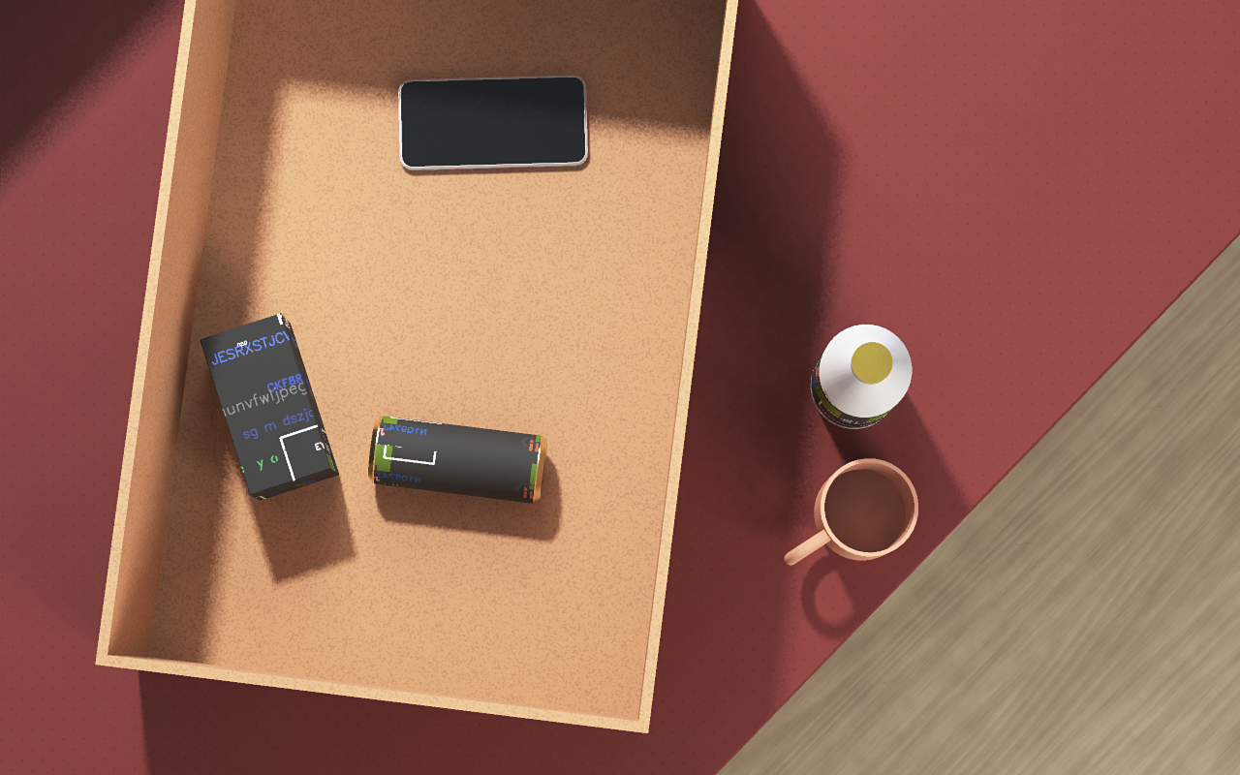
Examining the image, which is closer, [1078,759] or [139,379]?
[139,379]

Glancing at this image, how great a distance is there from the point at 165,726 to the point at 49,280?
36.2cm

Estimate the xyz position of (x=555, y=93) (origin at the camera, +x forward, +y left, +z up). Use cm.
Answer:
(278.4, 5.1, 23.1)

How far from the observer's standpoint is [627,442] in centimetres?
277.0

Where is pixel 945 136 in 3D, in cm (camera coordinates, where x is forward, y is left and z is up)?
(279.2, -25.6, 19.8)

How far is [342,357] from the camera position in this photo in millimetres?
2775

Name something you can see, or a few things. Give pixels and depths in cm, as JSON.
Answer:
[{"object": "box", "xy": [269, 407], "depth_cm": 269.0}, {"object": "bottle", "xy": [860, 376], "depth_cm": 256.6}]

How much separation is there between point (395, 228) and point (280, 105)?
13.4 centimetres

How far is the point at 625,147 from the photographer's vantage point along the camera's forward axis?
2.788 metres

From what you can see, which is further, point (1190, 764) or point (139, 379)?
point (1190, 764)

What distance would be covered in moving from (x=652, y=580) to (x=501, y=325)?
23.3cm

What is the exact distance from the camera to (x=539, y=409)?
9.094ft

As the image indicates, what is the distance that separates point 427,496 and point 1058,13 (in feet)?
2.059

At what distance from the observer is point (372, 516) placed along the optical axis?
276.5 centimetres

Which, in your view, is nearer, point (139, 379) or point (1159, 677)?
point (139, 379)

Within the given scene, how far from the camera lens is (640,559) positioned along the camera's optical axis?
2.762 m

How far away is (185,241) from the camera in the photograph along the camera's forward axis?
268.0 cm

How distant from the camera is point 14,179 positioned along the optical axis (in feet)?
9.155
